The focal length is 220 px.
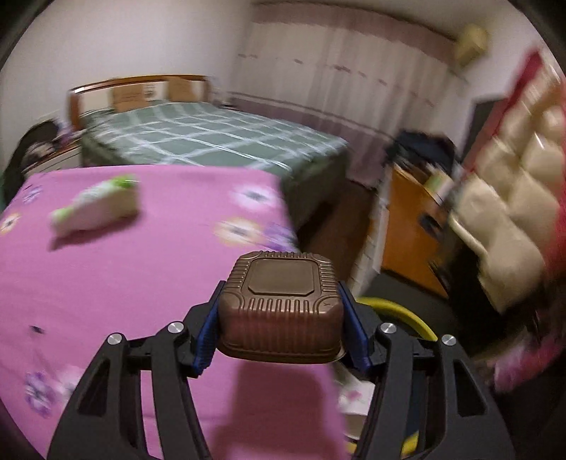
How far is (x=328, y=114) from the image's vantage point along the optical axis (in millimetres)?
2526

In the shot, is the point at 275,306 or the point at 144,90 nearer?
the point at 275,306

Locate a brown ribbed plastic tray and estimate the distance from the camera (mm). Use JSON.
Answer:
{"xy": [281, 308], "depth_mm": 87}

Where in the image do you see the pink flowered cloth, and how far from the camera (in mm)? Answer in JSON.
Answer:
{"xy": [117, 283], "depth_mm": 175}

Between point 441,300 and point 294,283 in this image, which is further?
point 441,300

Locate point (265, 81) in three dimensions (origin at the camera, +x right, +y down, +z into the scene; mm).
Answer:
(-222, -2197, 2624)

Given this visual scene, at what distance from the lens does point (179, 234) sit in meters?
0.254

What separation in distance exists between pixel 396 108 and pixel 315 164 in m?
1.884

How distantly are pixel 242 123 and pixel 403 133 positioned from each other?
5.700 feet

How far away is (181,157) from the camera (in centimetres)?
87.8

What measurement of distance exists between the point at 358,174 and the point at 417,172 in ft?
4.085

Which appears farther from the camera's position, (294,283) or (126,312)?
(126,312)

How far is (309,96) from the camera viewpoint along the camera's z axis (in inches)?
98.74

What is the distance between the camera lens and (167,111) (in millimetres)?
1696

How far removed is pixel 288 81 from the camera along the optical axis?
2506 mm

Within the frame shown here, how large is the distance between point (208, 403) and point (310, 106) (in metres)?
3.094

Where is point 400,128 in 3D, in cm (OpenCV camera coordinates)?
(152.2, -131.1, 222.9)

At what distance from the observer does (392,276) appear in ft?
1.839

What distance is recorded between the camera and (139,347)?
61 millimetres
